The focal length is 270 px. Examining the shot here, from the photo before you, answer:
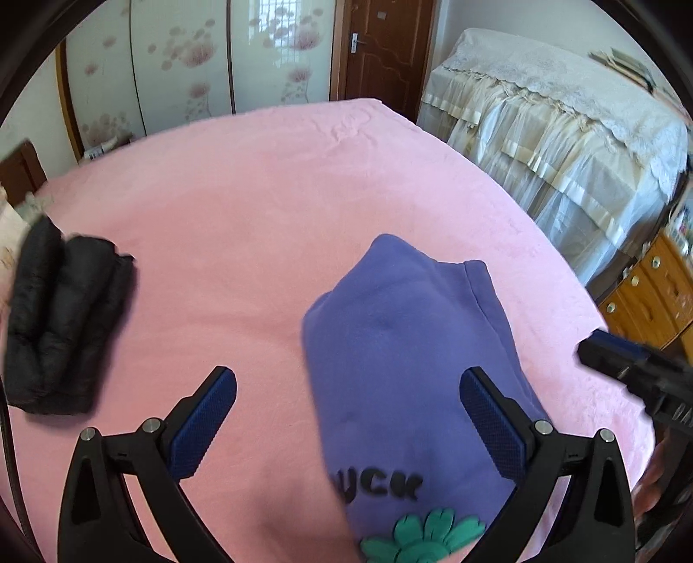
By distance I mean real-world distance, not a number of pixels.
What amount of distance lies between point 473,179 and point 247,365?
680 millimetres

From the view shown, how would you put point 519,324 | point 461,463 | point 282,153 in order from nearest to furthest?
point 461,463 → point 519,324 → point 282,153

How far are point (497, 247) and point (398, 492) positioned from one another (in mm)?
460

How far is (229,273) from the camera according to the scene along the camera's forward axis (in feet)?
1.334

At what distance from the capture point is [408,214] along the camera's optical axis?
0.504 metres

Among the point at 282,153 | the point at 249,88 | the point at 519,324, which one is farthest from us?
the point at 249,88

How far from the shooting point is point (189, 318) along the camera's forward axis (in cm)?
35.4

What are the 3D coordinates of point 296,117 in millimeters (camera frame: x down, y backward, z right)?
(-706, -886, -195)

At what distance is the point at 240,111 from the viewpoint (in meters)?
1.415

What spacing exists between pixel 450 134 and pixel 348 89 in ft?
4.496

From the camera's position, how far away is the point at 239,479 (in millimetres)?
229

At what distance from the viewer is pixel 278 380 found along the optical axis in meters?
0.305

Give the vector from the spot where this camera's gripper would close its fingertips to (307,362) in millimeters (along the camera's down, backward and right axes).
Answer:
(48, -187, -46)

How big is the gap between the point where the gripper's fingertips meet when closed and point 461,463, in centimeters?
18.3

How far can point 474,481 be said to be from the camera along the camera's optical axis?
19.2 centimetres

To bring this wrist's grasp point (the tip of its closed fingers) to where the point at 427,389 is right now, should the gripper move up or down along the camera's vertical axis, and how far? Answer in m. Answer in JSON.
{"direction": "down", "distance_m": 0.055}

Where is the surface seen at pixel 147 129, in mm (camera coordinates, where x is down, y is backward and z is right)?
(-1152, -1206, -1385)

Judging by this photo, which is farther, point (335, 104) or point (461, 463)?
point (335, 104)

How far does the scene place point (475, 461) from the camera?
0.663ft

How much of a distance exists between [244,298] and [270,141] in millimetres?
616

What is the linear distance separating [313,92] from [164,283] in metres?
1.764

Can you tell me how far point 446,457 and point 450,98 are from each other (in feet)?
5.463

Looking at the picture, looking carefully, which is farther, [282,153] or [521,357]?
[282,153]

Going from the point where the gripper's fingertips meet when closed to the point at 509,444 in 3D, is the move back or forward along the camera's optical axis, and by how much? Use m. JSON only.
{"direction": "back", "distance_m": 0.066}

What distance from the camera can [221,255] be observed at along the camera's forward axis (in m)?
0.429

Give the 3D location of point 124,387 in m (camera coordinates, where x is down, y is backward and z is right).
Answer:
(0.135, -0.271, -0.321)

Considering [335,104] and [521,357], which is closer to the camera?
[521,357]
